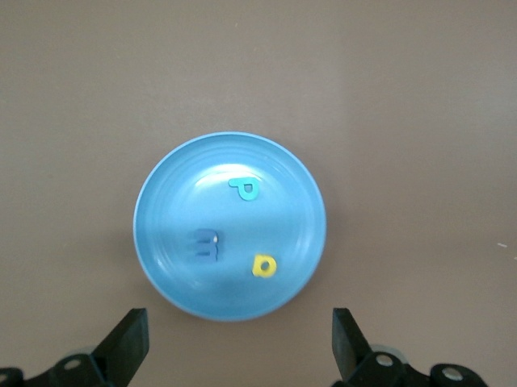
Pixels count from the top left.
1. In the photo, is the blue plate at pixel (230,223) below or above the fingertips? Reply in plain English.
In the photo, the blue plate at pixel (230,223) is above the fingertips.
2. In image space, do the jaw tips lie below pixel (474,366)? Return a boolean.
False.
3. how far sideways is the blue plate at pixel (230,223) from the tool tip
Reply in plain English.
The side-to-side move that centers the gripper on the blue plate at pixel (230,223) is 2 centimetres to the left.
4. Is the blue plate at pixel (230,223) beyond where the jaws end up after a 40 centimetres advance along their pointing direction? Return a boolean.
False
